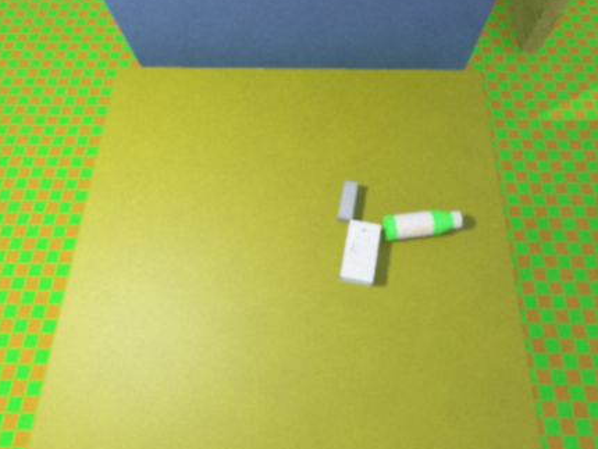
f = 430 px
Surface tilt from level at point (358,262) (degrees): 1 degree
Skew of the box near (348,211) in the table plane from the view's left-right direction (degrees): 79 degrees
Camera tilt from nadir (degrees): 21 degrees
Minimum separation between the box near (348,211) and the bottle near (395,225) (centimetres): 5.6 cm
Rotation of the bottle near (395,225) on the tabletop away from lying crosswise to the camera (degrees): 6 degrees
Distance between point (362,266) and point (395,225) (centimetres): 9.1 cm
